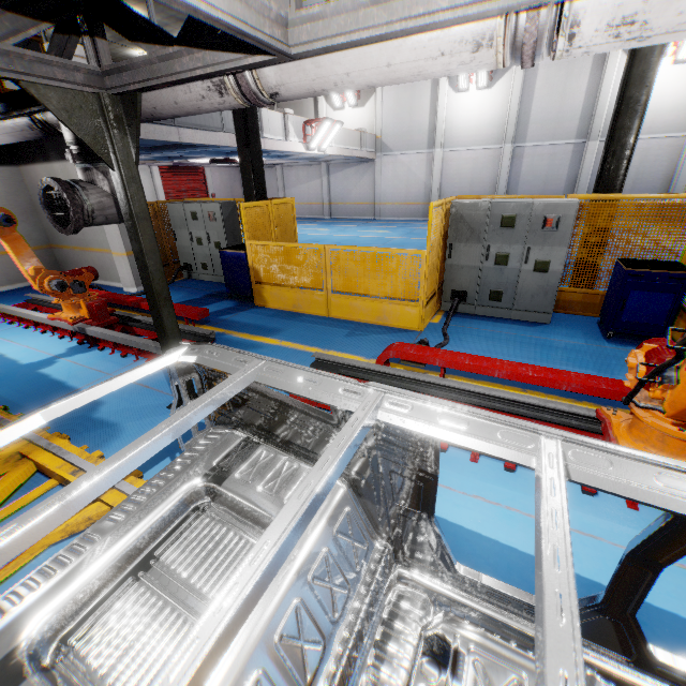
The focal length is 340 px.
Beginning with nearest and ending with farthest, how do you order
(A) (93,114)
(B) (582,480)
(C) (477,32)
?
(B) (582,480), (C) (477,32), (A) (93,114)

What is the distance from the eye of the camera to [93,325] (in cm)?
625

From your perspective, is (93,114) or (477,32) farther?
(93,114)

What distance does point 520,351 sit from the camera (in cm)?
564

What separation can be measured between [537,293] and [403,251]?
2.72m

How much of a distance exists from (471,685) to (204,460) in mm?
1822

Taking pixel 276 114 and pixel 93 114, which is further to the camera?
pixel 276 114

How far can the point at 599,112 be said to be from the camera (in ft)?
56.0

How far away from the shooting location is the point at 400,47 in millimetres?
2117

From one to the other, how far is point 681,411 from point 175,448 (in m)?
4.51

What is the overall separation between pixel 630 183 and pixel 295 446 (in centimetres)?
2355

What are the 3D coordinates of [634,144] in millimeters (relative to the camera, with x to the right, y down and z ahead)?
(5303, -3623, 6250)

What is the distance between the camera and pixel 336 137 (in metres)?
18.3

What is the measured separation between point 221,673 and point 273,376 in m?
1.11

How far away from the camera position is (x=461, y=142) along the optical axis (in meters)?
20.3

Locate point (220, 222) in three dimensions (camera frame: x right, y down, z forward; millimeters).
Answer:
(-3296, -3238, 9211)

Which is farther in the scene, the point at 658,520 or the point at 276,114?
the point at 276,114

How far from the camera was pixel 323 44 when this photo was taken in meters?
2.16

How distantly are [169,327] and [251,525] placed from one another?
2.89 meters

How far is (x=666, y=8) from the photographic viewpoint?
5.31 ft

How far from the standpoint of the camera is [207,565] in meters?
1.69

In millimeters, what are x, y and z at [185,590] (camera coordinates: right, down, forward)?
(-727, 1144, 1588)

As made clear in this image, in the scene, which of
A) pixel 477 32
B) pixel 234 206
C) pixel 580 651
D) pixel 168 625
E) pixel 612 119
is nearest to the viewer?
pixel 580 651
